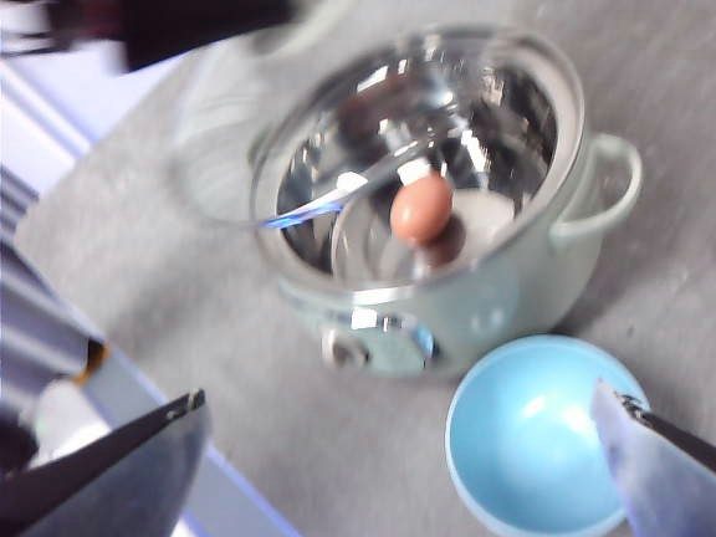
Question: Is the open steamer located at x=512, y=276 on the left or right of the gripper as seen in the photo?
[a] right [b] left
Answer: [a]

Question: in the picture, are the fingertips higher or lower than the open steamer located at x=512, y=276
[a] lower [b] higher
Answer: [a]

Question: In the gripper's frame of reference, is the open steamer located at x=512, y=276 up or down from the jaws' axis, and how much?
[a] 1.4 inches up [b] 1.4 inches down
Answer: [b]

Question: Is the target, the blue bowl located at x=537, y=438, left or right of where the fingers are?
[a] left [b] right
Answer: [b]

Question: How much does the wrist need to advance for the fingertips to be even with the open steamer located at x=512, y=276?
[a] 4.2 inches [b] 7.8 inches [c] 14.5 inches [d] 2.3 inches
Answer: [b]

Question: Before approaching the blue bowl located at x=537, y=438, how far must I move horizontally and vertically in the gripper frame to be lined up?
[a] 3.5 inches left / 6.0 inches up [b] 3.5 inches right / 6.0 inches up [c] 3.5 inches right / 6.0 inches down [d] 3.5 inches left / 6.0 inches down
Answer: [c]

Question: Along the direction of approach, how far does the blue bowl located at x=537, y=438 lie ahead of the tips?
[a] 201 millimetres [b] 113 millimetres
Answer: [a]

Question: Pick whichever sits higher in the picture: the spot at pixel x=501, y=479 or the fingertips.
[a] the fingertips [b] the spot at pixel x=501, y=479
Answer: [a]

